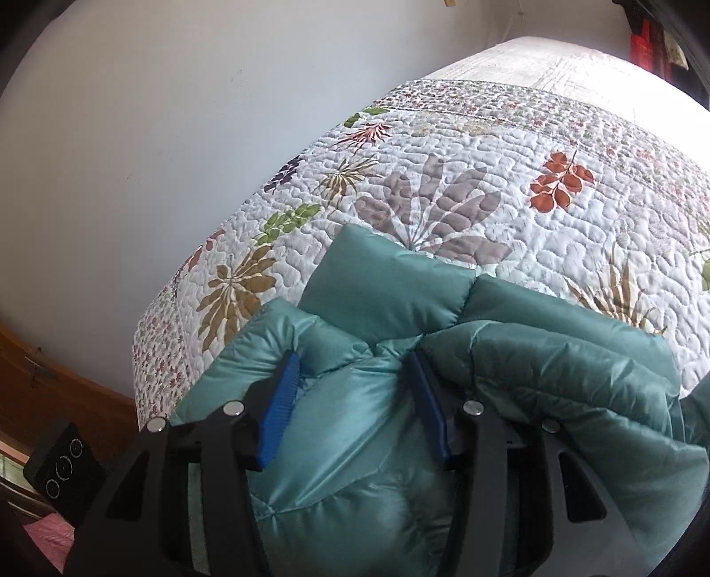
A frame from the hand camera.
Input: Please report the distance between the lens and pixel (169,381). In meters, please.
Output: Roughly 0.272 meters.
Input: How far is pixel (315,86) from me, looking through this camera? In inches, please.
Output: Roughly 32.0 inches from the viewpoint.
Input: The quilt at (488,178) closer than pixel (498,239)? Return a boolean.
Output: false
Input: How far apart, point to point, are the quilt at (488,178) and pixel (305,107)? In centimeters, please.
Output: I get 90.5 centimeters.
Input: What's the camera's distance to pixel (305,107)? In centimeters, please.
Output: Somewhere near 84.7 centimeters.
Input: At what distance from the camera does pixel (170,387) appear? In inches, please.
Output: Looks like 10.5 inches.
